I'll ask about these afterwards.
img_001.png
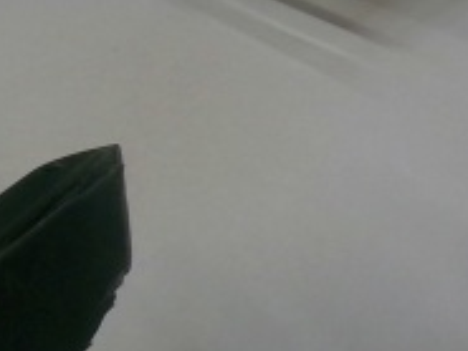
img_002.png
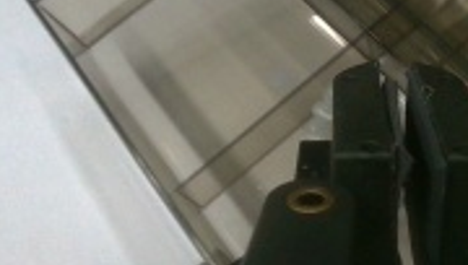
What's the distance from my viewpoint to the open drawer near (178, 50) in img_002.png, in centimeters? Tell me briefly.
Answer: It's about 22.0 cm away.
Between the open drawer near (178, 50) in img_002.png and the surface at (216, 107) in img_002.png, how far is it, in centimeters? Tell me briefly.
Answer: It comes to 3.1 cm.
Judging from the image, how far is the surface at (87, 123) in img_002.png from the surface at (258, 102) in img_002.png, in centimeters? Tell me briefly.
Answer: They're about 6.2 cm apart.
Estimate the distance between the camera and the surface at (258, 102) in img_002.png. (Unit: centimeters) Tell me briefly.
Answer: The surface at (258, 102) in img_002.png sits about 20.2 cm away.
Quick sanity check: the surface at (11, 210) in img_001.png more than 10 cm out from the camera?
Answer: Nope
